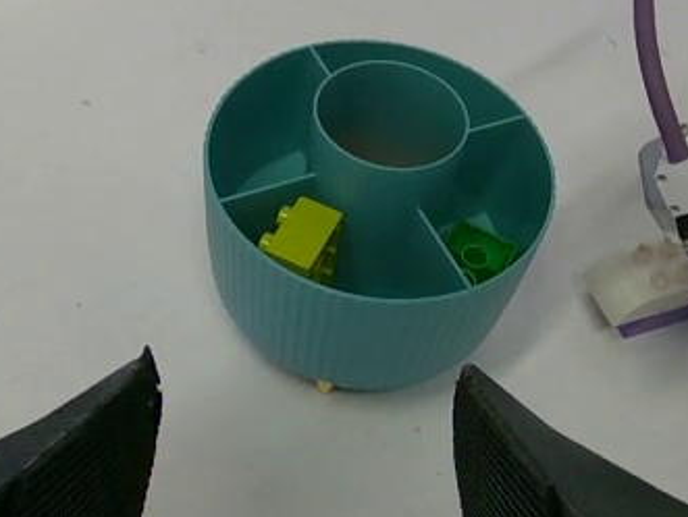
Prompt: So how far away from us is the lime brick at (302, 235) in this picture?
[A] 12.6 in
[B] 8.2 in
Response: A

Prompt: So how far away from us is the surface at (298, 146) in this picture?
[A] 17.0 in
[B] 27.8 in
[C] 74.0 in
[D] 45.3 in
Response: A

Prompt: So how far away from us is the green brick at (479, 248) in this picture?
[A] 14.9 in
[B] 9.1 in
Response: A

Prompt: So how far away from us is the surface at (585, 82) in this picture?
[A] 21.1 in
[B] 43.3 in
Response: A

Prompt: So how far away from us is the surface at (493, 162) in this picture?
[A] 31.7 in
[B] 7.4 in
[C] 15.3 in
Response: C

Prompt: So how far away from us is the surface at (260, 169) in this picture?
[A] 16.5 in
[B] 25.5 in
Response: A

